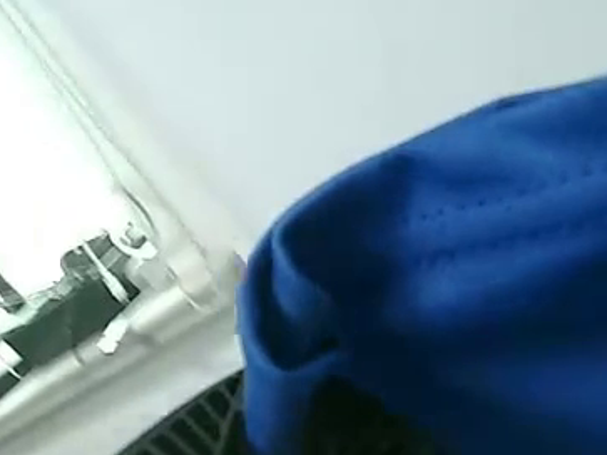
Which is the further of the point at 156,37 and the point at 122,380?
the point at 122,380

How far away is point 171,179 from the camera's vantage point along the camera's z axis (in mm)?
640

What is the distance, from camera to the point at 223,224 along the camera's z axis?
2.103 ft

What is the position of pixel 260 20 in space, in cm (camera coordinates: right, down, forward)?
(-3.2, -15.2, 56.3)

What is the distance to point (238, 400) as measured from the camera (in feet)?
0.397

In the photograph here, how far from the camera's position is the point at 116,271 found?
74.3cm

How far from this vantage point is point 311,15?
21.62 inches

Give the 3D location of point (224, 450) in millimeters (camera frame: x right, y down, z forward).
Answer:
(-11, 32, 108)

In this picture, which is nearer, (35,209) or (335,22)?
(335,22)

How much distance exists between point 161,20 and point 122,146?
11.2 centimetres

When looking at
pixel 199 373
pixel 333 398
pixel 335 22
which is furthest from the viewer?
pixel 199 373

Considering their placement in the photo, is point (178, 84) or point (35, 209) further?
point (35, 209)

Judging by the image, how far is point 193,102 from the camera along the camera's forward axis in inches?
23.91

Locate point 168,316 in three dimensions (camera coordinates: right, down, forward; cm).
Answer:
(-11.9, 7.9, 66.6)

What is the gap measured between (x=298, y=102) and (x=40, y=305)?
1.240ft

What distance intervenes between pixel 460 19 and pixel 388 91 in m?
0.071

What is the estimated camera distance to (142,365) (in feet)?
2.411

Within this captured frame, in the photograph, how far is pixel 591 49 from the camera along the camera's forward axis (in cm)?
49.8

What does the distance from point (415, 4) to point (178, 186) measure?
0.812 ft

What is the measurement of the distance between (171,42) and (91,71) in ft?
0.259

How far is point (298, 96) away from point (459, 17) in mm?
132

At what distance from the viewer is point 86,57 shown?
0.621m

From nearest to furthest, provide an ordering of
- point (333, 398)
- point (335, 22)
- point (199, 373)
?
point (333, 398), point (335, 22), point (199, 373)
